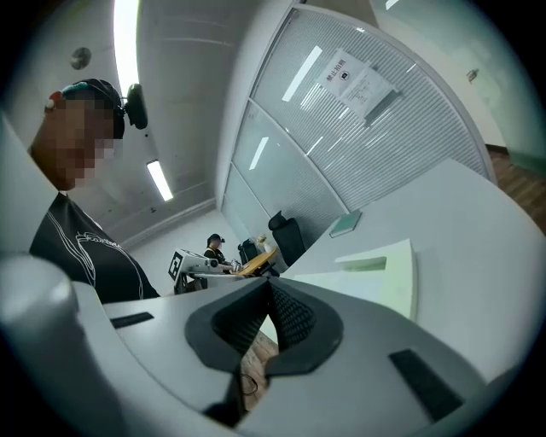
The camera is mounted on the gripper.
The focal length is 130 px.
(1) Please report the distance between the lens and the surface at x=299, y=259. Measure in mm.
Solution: About 856 millimeters
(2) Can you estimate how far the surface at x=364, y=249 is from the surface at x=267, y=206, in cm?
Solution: About 164.2 centimeters
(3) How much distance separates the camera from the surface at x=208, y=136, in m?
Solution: About 2.412 meters
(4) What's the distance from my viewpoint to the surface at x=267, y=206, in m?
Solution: About 2.009 meters
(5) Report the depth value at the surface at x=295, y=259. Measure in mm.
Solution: About 1520 millimeters
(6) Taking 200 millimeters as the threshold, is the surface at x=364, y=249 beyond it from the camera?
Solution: Yes
